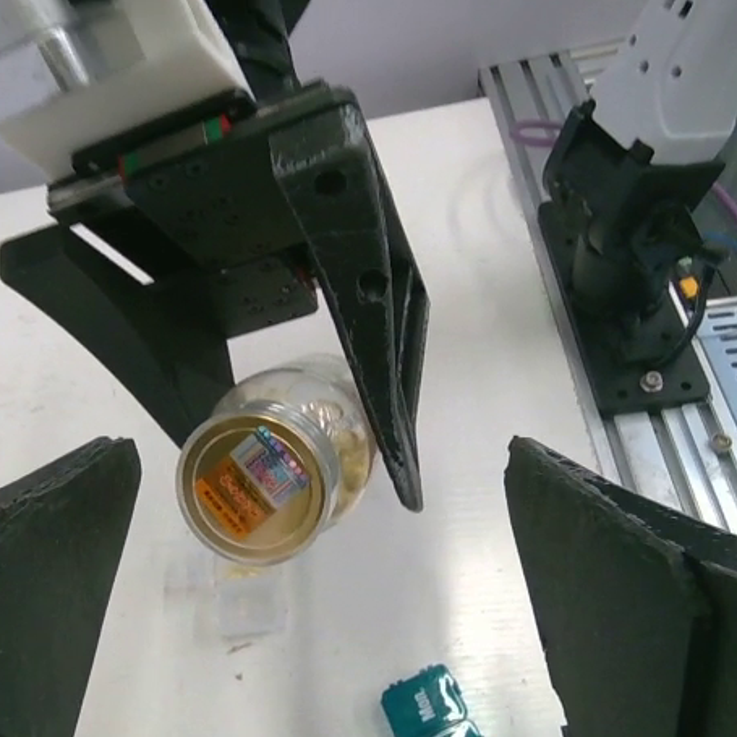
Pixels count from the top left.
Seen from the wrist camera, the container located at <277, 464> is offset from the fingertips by one centimetre to the left.
